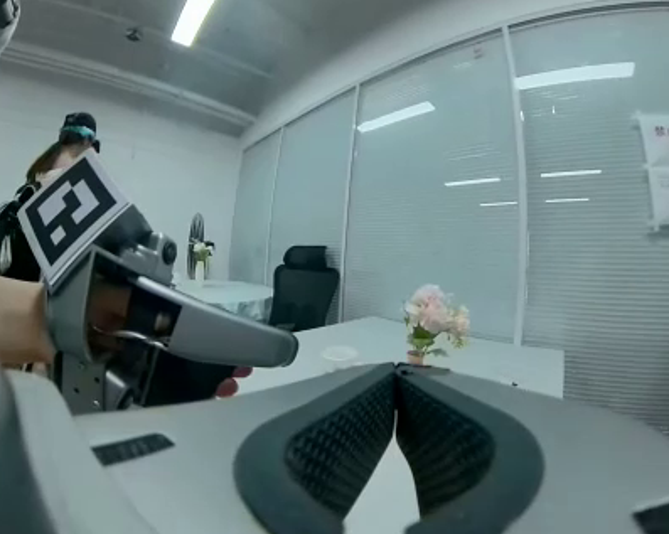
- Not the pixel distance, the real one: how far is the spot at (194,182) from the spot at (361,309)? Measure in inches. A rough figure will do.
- 112 inches
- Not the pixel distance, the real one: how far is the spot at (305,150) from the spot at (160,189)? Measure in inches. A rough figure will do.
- 80 inches
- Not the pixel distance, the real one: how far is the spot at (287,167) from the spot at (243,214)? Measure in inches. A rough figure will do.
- 42 inches
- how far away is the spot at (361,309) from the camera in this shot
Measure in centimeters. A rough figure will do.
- 160 centimeters
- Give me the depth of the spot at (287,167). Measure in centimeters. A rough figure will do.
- 238 centimeters
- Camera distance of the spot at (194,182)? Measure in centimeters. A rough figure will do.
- 311 centimeters
